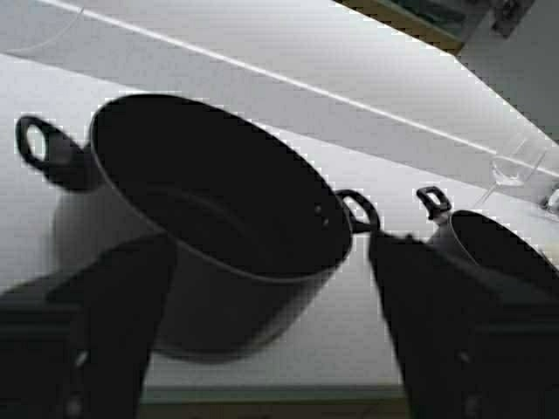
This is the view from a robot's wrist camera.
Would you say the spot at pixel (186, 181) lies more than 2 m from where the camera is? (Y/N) N
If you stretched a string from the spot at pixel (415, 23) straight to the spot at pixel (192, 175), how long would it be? 0.307 m
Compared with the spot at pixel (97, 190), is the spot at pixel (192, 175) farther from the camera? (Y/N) Y
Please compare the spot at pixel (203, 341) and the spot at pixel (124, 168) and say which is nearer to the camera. the spot at pixel (203, 341)
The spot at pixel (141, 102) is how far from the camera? 0.606 m
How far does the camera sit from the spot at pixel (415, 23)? 0.641 m
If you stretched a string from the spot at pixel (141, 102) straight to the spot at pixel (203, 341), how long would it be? 0.262 m
